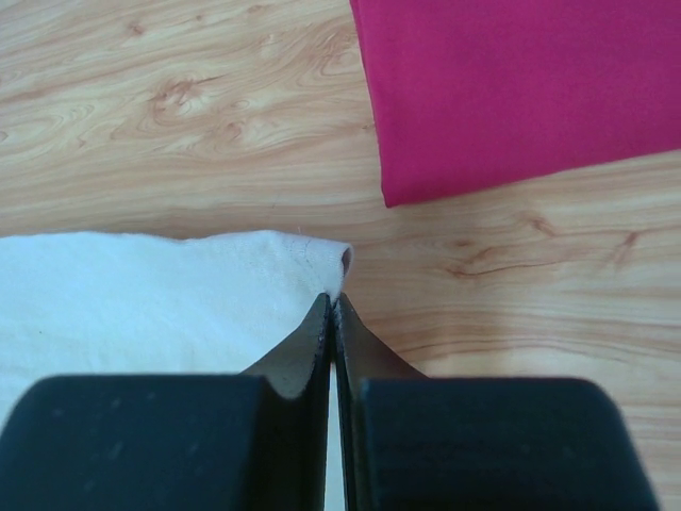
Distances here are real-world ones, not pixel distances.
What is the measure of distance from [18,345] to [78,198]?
0.381 feet

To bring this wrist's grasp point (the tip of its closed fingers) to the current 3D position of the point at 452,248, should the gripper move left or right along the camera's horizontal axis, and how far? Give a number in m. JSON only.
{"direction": "right", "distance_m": 0.061}

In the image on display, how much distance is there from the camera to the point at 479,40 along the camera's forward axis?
0.197 meters

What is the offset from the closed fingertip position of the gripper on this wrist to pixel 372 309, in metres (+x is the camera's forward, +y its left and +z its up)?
(0.070, -0.021, -0.009)

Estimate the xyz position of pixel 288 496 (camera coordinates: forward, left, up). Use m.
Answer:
(0.055, 0.006, -0.033)

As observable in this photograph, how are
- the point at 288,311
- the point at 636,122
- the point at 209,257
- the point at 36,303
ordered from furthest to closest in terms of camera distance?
the point at 36,303 → the point at 209,257 → the point at 288,311 → the point at 636,122

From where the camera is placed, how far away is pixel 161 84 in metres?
0.289

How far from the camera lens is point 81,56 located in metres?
0.319

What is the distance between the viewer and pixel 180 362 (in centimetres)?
25.3

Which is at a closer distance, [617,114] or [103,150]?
[617,114]

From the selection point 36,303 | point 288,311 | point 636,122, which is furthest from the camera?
point 36,303

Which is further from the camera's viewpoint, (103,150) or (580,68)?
(103,150)

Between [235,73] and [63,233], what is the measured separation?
17.2 cm

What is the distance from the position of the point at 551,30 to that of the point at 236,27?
0.635 ft

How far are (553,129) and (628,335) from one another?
9.7 cm

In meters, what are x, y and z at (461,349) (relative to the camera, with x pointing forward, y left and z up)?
(0.202, -0.062, -0.047)

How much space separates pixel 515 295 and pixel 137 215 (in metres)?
0.241

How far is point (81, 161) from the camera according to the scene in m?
0.305

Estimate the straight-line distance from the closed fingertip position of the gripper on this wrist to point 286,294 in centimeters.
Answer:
8.2

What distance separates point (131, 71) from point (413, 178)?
9.23 inches

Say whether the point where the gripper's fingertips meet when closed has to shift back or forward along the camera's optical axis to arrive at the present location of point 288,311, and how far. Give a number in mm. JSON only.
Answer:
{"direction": "forward", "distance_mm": 77}

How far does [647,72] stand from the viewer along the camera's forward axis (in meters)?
0.169

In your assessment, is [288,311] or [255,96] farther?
[255,96]

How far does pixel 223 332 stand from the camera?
244 mm

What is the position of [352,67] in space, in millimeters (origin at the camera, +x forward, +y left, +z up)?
(242, -10, 110)

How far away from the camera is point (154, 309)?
0.263m

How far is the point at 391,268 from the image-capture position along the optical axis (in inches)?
8.62
